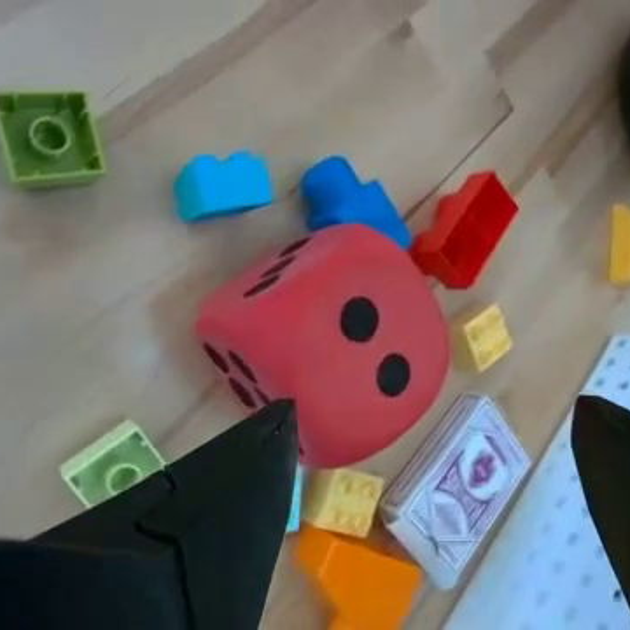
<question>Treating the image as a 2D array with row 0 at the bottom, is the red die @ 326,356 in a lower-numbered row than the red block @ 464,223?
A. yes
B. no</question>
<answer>A</answer>
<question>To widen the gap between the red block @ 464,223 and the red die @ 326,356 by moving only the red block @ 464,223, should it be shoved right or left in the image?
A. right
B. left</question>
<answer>A</answer>
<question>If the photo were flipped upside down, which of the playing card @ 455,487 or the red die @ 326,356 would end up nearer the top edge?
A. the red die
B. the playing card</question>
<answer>B</answer>
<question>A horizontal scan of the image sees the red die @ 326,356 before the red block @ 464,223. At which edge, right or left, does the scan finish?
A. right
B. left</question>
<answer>A</answer>
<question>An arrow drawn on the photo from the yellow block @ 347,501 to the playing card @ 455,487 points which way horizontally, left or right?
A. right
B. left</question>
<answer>A</answer>
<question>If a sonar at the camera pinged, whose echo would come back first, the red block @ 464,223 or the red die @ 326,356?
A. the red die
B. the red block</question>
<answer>A</answer>
